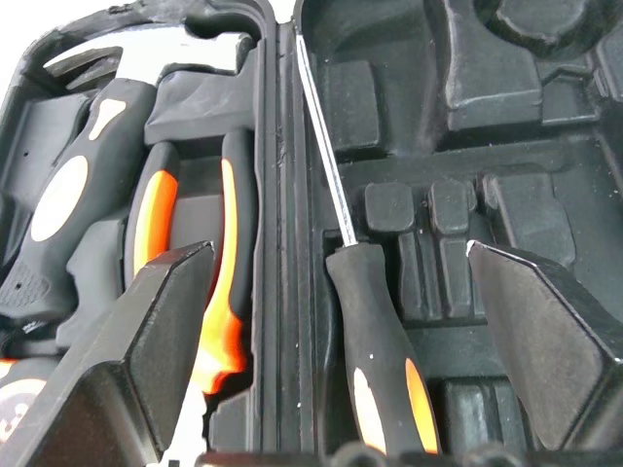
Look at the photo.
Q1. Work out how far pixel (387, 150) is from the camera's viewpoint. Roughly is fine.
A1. Its depth is about 158 millimetres.

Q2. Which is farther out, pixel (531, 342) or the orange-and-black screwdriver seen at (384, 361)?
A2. It's the orange-and-black screwdriver seen at (384, 361).

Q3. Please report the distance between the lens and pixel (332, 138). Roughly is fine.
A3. It's 159 millimetres away.

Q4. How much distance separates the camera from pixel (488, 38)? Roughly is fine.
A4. Estimated at 152 millimetres.

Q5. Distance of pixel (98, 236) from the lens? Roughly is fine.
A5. The depth is 153 millimetres.

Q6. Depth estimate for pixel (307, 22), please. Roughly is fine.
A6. The camera is 171 millimetres from pixel (307, 22).

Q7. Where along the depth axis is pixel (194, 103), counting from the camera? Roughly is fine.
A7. Close to 170 millimetres.

